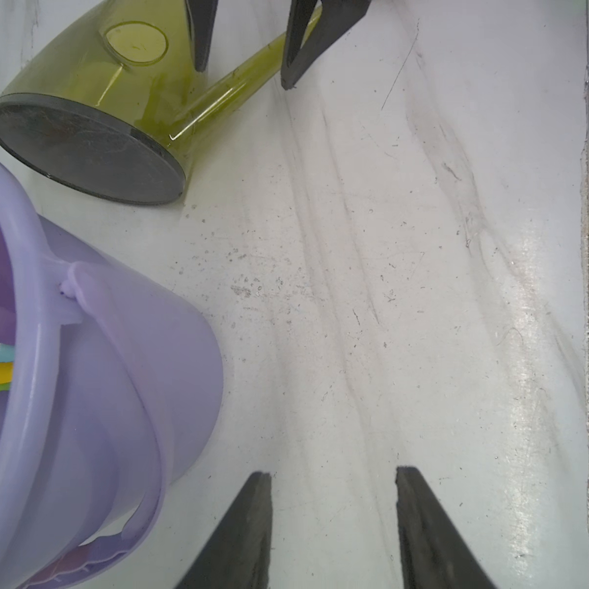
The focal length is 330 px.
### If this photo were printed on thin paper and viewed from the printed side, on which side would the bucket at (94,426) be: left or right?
left

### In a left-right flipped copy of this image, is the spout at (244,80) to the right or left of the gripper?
right

